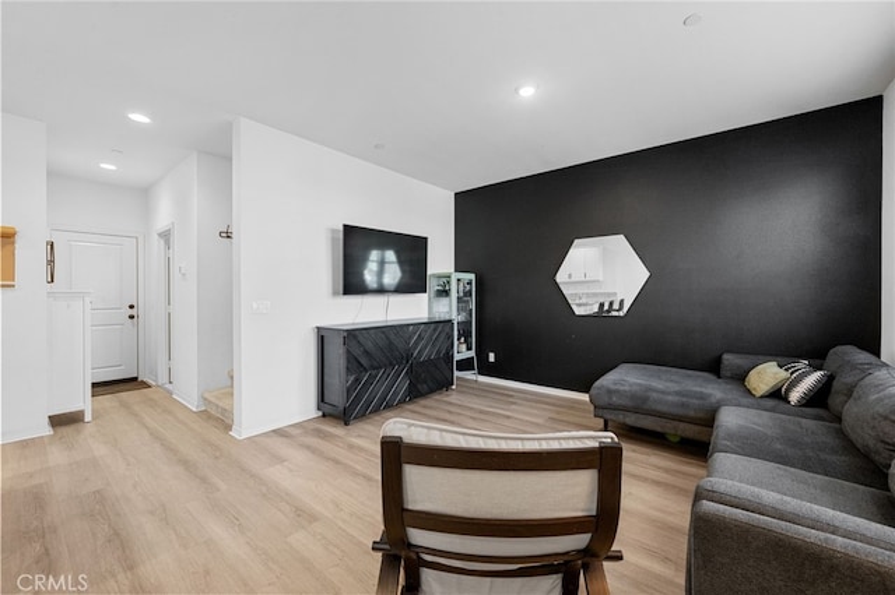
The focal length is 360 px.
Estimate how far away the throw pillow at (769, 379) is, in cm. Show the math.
Edge pixels: (749, 392), (782, 367)
True size ≈ 31.2 cm
Size in pixels = √((782 − 749)² + (392 − 367)²) = 41 px
Distance = focal length × true size ÷ size in pixels = 360 × 31.2 ÷ 41 = 274.0 cm
